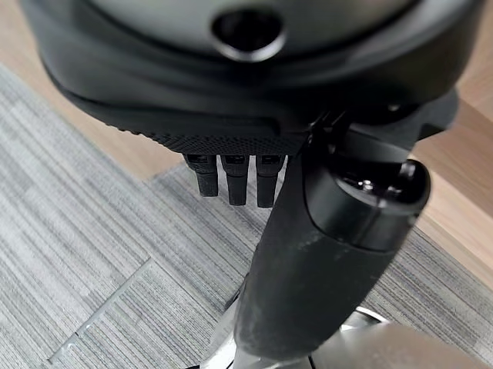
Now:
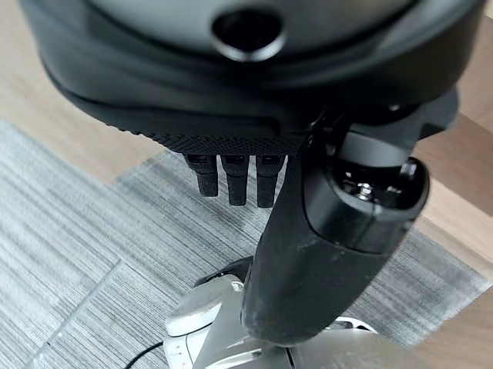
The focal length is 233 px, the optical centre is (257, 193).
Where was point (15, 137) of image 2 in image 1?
[56, 125]
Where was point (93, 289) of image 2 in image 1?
[122, 284]
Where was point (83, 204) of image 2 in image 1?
[118, 198]
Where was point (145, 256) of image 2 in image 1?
[174, 256]
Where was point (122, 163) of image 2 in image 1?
[160, 161]
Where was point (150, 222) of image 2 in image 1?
[182, 222]
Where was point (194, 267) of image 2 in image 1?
[221, 272]
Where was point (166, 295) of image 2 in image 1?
[191, 298]
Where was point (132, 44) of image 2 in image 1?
on the gripper
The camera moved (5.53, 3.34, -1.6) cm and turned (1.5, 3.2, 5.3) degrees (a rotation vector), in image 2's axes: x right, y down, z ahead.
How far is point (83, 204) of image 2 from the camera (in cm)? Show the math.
In image 1: (118, 198)
Lens distortion: small
Without the rotation = (118, 198) rotated by (-1.5, -3.2, -5.3) degrees = (101, 218)
Parallax in x = 101 - 83 = 18 px
Pixels from centre = 101 - 257 = -156 px
Depth = (focal length · move right - pixels from centre · move ahead) / parallax = (233 · 5.53 - (-156) · (-1.6)) / 18 = (1288.49 - 249.6) / 18 = 1038.89 / 18 = 57.7 cm
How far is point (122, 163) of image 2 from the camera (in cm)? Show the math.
In image 1: (160, 161)
Lens distortion: small
Without the rotation = (160, 161) rotated by (-1.5, -3.2, -5.3) degrees = (142, 176)
Parallax in x = 142 - 122 = 20 px
Pixels from centre = 142 - 257 = -115 px
Depth = (focal length · move right - pixels from centre · move ahead) / parallax = (233 · 5.53 - (-115) · (-1.6)) / 20 = (1288.49 - 184) / 20 = 1104.49 / 20 = 55.2 cm
